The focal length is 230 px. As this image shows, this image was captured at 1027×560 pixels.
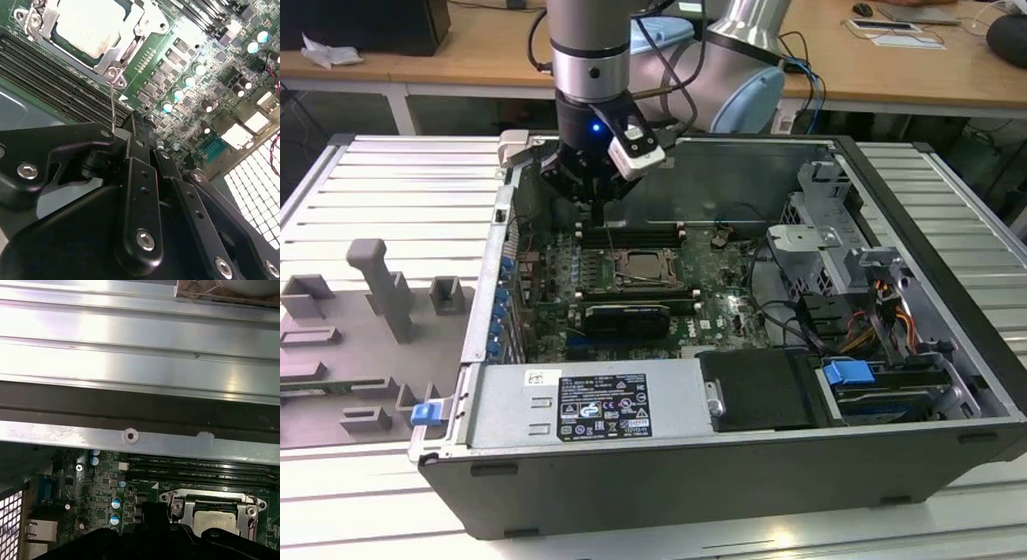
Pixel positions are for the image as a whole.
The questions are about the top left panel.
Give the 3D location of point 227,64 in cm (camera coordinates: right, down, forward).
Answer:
(7.2, -6.3, 19.6)

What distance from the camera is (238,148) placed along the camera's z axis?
0.674ft

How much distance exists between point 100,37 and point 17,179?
5.60 inches

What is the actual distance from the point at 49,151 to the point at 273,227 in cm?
14.9

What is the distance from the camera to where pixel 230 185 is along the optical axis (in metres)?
0.201

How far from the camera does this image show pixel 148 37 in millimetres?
181

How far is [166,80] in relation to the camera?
20.0 cm

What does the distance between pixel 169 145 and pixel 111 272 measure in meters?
0.185

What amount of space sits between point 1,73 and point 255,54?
21.2 cm

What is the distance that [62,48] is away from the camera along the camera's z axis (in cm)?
18.0

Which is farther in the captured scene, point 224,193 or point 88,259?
point 224,193

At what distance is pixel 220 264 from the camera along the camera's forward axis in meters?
0.067

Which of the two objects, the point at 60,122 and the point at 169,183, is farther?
the point at 60,122

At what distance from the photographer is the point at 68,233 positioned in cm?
6.0

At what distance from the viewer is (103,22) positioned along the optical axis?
0.551 ft

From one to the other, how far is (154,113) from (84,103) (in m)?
0.066

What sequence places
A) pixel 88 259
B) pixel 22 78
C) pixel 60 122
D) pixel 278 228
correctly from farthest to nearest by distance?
pixel 60 122 > pixel 22 78 > pixel 278 228 > pixel 88 259

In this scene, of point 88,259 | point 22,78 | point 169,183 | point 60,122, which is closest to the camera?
point 88,259

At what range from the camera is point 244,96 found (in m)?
0.211

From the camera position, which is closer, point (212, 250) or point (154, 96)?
point (212, 250)

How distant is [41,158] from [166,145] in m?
0.173

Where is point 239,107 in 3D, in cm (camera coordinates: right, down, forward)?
(8.7, -2.8, 20.9)

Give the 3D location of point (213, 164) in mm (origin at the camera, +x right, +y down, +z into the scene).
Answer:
(70, 23, 229)
